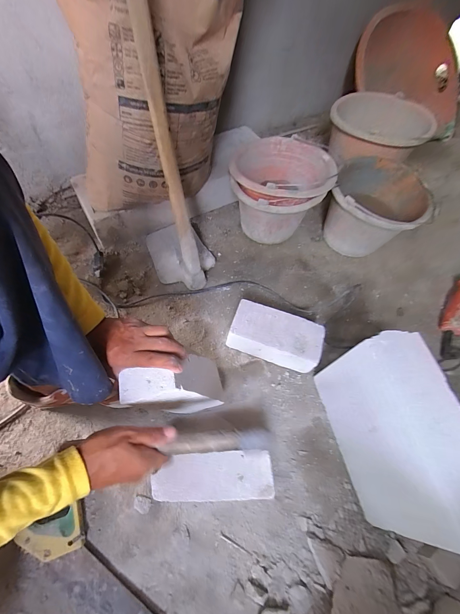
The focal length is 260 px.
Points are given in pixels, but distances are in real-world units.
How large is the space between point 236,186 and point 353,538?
778 millimetres

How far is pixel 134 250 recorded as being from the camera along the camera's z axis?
0.76 metres

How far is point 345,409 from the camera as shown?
502mm

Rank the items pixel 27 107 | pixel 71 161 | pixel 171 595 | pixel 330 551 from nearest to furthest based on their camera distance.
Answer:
pixel 171 595, pixel 330 551, pixel 27 107, pixel 71 161

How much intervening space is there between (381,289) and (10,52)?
3.487ft

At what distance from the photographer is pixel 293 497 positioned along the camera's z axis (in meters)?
0.47

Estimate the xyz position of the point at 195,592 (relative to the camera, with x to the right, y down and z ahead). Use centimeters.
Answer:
(-6.0, 48.3, 37.7)

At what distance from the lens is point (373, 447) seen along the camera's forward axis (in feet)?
1.46

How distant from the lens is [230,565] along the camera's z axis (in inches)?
15.74

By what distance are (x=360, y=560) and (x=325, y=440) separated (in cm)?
19.5

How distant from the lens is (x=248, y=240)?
825 millimetres

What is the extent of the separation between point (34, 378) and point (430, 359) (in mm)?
644

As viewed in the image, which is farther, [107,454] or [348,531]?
[348,531]

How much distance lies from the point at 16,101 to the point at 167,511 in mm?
1024

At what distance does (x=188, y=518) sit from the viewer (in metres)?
0.43

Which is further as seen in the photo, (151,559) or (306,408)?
(306,408)

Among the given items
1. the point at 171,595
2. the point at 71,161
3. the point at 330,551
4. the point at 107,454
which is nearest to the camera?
the point at 107,454

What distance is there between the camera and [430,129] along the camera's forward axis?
2.781 feet

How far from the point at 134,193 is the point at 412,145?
0.75 metres

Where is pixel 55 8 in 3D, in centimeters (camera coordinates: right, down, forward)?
(-38.6, -63.6, 62.2)

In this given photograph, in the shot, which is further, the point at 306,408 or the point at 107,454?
the point at 306,408

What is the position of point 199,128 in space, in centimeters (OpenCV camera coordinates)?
(-7.0, -35.1, 58.1)

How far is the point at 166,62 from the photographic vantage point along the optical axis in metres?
0.49
